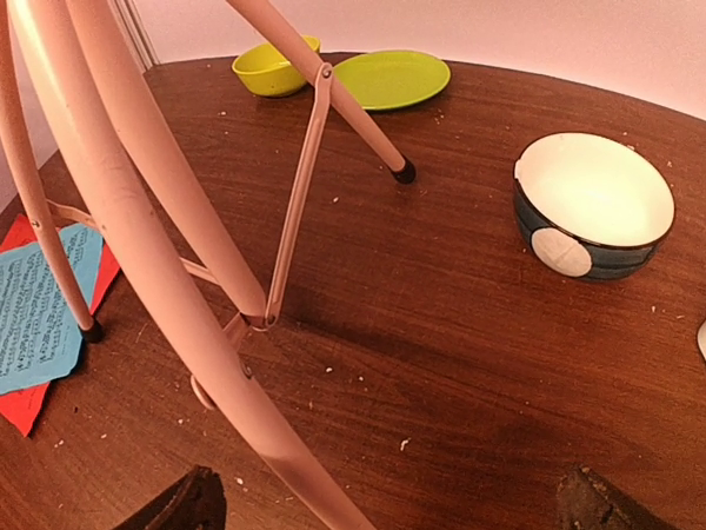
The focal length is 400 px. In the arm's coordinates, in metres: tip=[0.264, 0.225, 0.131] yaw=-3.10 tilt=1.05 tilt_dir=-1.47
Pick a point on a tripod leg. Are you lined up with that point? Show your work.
Tripod leg: at (102, 173)
Where the gripper would land if lowered straight down: (416, 514)
Error right in the picture ≈ -0.050 m
Error up in the picture ≈ 0.047 m
Picture right, in the arm's axes = (cos(yaw), sin(yaw)) = (cos(-3.10), sin(-3.10)) = (-0.999, -0.042)
Picture up, in the arm's axes = (-sin(yaw), cos(yaw)) = (0.042, -0.999)
Move = error right * picture right + error up * picture up = -0.050 * (-0.999, -0.042) + 0.047 * (0.042, -0.999) = (0.052, -0.045) m
New position = tip + move = (0.264, 0.225) + (0.052, -0.045) = (0.316, 0.180) m
Length of the move = sqrt(0.052^2 + (-0.045)^2) = 0.069 m
Lined up (within 0.02 m)? 0.069 >= 0.02, so no
